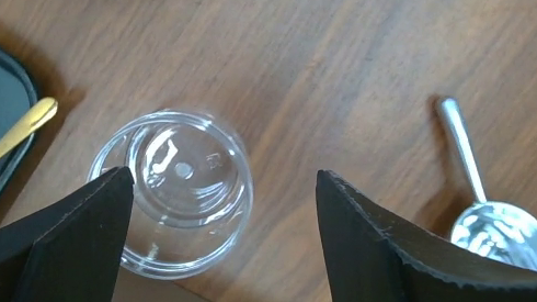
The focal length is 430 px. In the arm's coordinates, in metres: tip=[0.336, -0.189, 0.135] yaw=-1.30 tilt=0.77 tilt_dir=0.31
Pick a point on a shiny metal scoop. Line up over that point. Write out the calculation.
Shiny metal scoop: at (494, 228)
Where the gripper would land: (238, 130)
Error right in the picture ≈ 0.155 m
Error up in the picture ≈ -0.056 m
Picture right, in the arm's axes = (cos(yaw), sin(yaw)) = (cos(-1.30), sin(-1.30)) = (0.267, -0.964)
Picture up, in the arm's axes = (-sin(yaw), cos(yaw)) = (0.964, 0.267)
Move = error right × picture right + error up × picture up = 0.155 × (0.267, -0.964) + (-0.056) × (0.964, 0.267) = (-0.013, -0.164) m
Goal = tip + move = (0.336, -0.189) + (-0.013, -0.164) = (0.323, -0.353) m
Distance to move = √((-0.013)² + (-0.164)²) = 0.165 m
Lined up before moving (within 0.02 m)? 0.165 ≥ 0.02, so no
